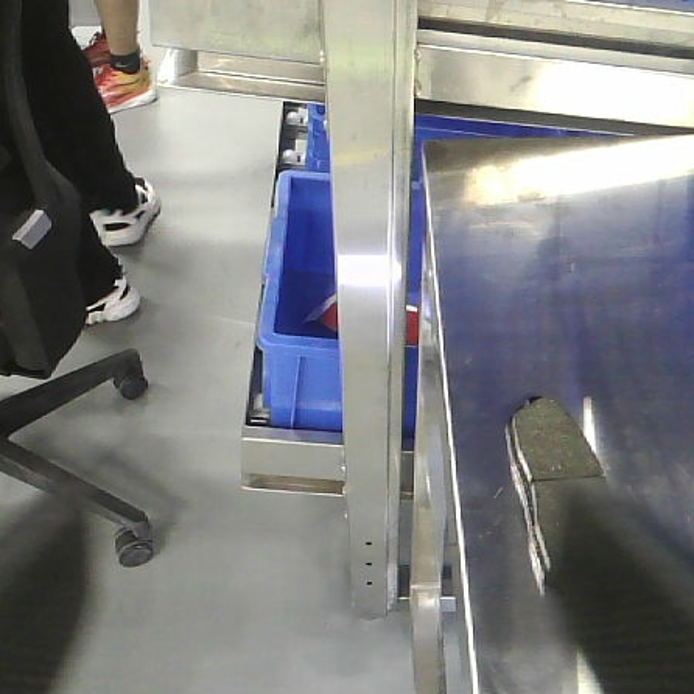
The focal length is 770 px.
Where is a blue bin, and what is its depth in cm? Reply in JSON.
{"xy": [304, 396], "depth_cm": 90.3}
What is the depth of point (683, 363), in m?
0.399
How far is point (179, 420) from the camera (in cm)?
134.7
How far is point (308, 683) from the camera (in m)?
1.069
